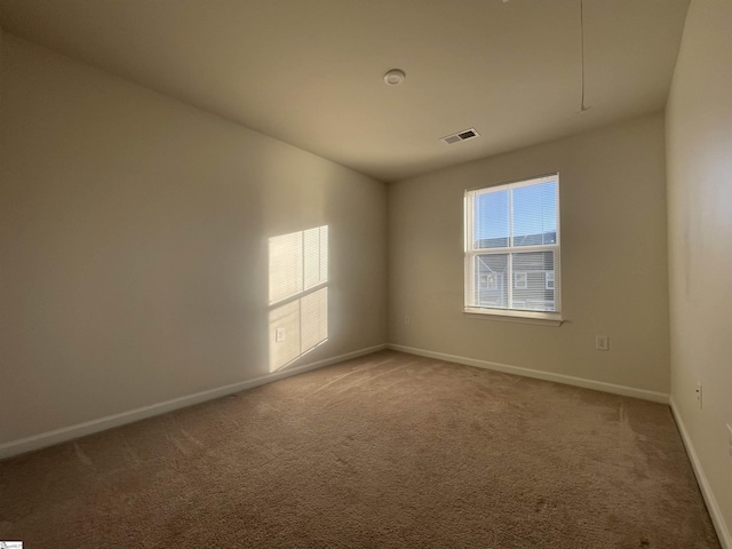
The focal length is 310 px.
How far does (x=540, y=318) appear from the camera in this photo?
3098mm

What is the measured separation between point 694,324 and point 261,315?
3.05 metres

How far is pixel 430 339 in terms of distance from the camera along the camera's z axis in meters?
3.98

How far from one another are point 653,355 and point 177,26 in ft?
13.3

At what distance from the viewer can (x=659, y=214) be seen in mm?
2535

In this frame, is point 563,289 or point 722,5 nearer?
point 722,5

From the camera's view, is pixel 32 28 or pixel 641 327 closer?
pixel 32 28

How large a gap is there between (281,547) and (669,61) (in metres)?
3.33

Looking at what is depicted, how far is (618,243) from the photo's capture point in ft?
8.91

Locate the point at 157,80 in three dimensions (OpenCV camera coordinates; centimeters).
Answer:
(-148, -137, 221)

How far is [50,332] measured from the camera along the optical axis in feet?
6.21

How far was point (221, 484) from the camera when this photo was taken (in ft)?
5.01

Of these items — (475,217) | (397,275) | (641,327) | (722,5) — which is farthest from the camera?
(397,275)

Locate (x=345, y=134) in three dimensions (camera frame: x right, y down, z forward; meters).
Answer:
(-0.19, -1.35, 2.99)

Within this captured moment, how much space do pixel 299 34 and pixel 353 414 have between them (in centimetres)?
249

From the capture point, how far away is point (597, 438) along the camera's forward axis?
6.37 feet

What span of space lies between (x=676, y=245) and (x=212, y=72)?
3389 millimetres

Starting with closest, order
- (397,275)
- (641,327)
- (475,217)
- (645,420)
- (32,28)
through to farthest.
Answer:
1. (32,28)
2. (645,420)
3. (641,327)
4. (475,217)
5. (397,275)

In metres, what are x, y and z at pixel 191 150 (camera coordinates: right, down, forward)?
(-1.42, -1.01, 2.52)

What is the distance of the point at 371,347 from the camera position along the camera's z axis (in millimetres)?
4219

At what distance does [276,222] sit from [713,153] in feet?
9.70

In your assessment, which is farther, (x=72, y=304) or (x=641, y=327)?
(x=641, y=327)

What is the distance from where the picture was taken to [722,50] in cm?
118
